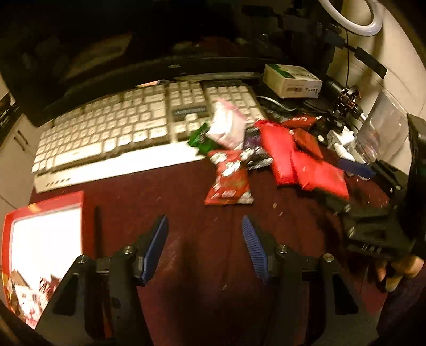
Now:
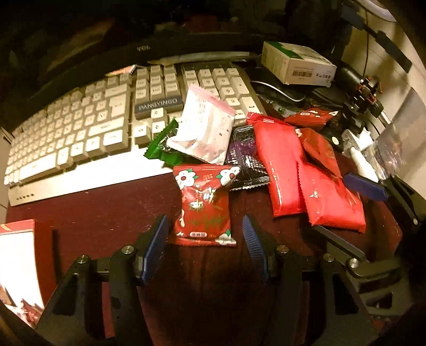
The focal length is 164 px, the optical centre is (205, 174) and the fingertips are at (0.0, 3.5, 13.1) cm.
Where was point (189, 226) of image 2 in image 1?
[222, 188]
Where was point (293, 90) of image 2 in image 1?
[288, 102]
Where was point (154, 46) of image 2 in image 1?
[181, 65]
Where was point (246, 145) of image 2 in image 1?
[255, 139]
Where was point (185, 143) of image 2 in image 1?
[218, 135]
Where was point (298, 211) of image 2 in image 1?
[294, 182]
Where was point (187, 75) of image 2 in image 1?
[209, 91]
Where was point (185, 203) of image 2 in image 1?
[219, 173]
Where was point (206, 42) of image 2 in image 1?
[221, 65]
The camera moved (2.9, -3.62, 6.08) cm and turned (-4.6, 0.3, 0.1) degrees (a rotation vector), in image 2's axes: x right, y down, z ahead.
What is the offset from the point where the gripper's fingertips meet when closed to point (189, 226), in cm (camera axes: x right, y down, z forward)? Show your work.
Same point in image 1: (222, 188)
Lens distortion: small
With the camera's turn undone = (222, 188) rotated by (4.6, -0.3, -0.1) degrees = (221, 175)
Disparity in y = 175 - 226 = -51 px
Pixels from centre = 175 - 174 = 1 px
Depth = (focal length * move down - pixels from centre * move ahead) / disparity = (164 * (-3.62) - 1 * 6.08) / (-51) = (-593.68 - 6.08) / (-51) = -599.76 / (-51) = 11.8 cm
Right of the camera ≈ -1.1 cm
Down from the camera ≈ 3.9 cm
Offset = (right, down, depth) - fingertips = (-1.1, 3.9, 11.8) - (0.0, 3.5, 13.1) = (-1.1, 0.4, -1.3) cm
Between the fingers? yes
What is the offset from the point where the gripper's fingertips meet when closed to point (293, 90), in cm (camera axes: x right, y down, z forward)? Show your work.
Same point in image 1: (288, 102)
Lens distortion: too large to triangulate
Depth ≈ 18.9 cm
Right of the camera ≈ 12.7 cm
Down from the camera ≈ -12.0 cm
Offset = (right, down, depth) - fingertips = (12.7, -12.0, 18.9) - (0.0, 3.5, 13.1) = (12.7, -15.5, 5.8) cm
Between the fingers? no
